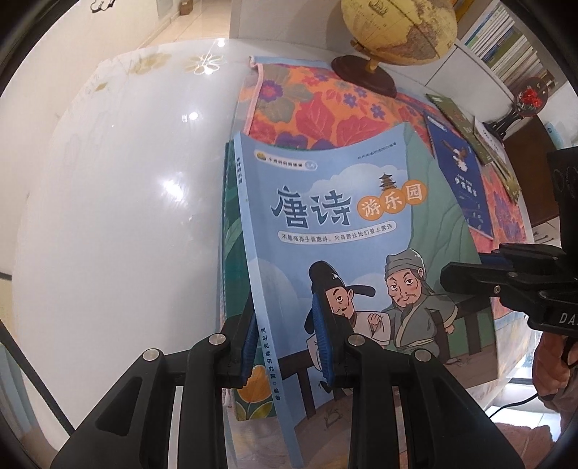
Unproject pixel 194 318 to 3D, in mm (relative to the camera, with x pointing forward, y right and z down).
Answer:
(171, -78, 67)

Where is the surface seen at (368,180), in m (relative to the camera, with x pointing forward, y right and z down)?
(0.166, 0.066, -0.048)

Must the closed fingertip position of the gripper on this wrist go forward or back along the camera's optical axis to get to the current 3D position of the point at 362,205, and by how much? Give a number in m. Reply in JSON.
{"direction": "forward", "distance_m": 0.032}

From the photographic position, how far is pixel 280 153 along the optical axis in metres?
0.169

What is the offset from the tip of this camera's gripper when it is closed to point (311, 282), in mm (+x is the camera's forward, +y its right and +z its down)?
(9, 17, -8)

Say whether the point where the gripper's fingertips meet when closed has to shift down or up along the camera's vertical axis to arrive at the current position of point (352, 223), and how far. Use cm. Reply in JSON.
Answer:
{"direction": "up", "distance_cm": 4.8}

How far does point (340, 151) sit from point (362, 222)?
0.244ft

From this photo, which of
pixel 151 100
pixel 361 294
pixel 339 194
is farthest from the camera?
pixel 151 100

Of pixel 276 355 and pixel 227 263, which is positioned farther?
pixel 227 263

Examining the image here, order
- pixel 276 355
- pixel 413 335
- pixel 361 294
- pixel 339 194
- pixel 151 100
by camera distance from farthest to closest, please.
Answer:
pixel 151 100 → pixel 339 194 → pixel 361 294 → pixel 413 335 → pixel 276 355

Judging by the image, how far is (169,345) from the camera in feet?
0.523

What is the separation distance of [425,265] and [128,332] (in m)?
0.249

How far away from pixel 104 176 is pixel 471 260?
356 mm

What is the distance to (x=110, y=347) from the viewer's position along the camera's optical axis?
143 millimetres

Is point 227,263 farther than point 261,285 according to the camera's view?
Yes

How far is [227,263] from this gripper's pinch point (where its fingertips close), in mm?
48

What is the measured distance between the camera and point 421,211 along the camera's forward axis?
0.137 m

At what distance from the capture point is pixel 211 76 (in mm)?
255

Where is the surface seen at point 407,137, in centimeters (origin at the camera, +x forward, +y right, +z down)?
(15.0, 10.0, -8.6)

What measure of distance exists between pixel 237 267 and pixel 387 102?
0.347m

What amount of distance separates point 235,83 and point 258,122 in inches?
4.22

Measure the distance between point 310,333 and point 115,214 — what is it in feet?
0.707

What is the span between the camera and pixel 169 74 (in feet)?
0.806

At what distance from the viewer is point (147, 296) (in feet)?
0.548

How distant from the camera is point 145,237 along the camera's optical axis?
18.0 cm

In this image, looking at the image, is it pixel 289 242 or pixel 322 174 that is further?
pixel 322 174

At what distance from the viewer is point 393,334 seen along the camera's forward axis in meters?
0.121
